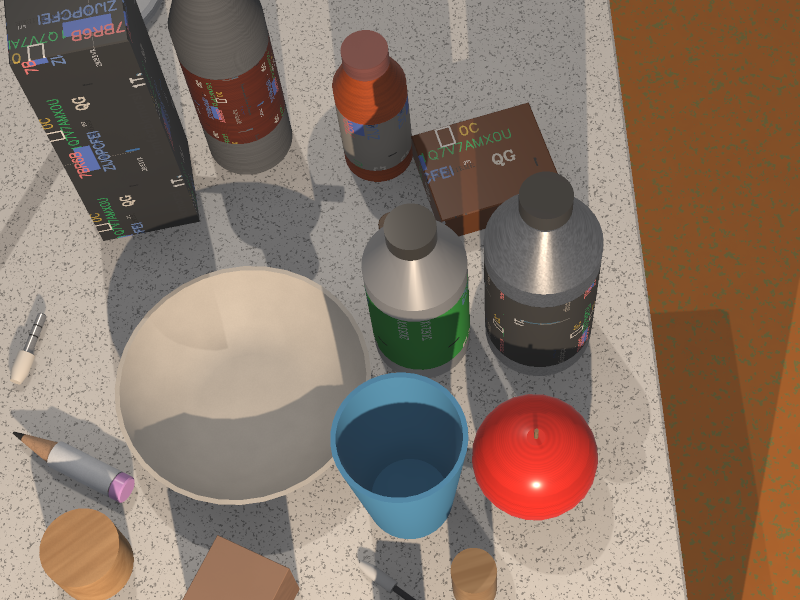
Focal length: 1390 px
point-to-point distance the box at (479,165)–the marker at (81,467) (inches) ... 12.8
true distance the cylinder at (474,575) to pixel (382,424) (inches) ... 4.1
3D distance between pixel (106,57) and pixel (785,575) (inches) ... 50.4
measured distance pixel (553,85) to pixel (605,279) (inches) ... 6.2
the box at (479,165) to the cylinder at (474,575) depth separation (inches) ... 5.3
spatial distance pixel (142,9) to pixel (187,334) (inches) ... 10.7
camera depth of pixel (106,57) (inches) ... 30.8
